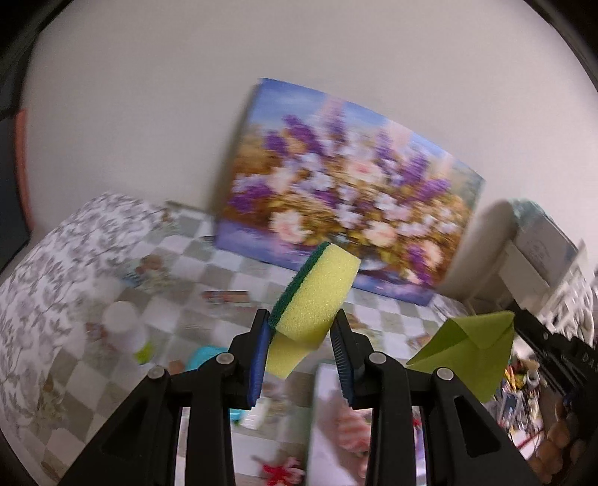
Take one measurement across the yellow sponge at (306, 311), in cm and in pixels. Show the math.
Real span ≈ 3.0 cm
Edge pixels: (281, 296), (330, 325)
Apparent span = √((330 - 281)² + (325 - 296)²) = 57 px
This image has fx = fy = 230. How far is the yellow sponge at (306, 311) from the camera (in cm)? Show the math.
Depth = focal length · real span / apparent span = 230 · 3.0 / 57 = 12.1 cm
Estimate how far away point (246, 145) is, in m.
0.428
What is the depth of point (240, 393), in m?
0.065
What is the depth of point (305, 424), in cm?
27.3
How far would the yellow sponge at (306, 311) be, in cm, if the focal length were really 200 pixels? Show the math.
Depth = focal length · real span / apparent span = 200 · 3.0 / 57 = 10.5 cm
